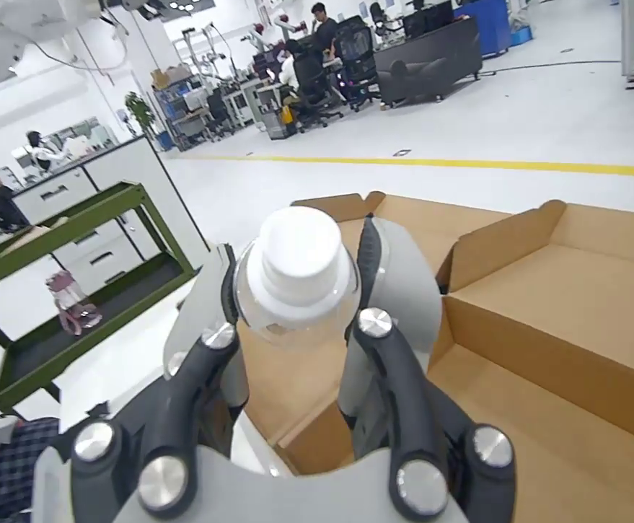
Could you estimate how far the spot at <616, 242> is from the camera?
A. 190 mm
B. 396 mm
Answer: B
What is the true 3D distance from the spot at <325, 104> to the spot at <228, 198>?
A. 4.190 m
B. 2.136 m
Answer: B
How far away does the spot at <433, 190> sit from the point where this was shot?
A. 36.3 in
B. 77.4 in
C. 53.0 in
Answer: B
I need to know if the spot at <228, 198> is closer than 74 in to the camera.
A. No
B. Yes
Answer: A
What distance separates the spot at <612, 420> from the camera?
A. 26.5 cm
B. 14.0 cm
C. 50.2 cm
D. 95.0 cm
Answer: A
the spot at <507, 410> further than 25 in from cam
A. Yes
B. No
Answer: B
